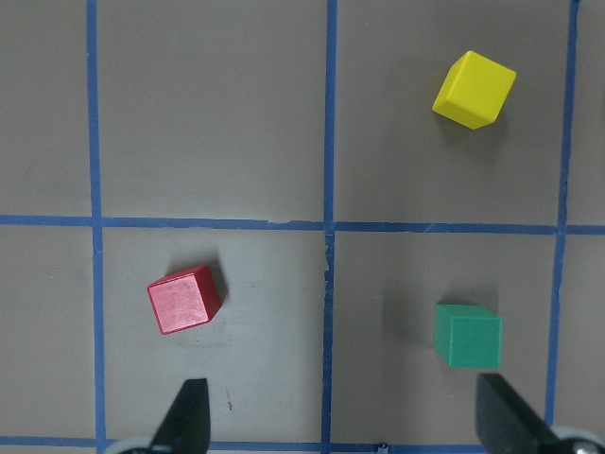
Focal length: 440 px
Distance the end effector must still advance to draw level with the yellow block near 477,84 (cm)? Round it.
26 cm
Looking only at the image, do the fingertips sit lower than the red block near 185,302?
yes
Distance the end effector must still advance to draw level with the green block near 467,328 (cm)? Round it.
25 cm
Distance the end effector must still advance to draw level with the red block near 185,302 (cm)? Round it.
24 cm
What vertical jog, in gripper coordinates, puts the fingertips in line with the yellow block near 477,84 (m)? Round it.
0.16 m up
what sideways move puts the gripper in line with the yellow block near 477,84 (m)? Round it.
0.14 m right
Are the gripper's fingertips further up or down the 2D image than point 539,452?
up
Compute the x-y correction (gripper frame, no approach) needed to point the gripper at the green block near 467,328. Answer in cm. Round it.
14 cm right, 7 cm down
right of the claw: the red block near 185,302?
no
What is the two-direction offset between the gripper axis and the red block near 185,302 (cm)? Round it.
13 cm left, 4 cm down
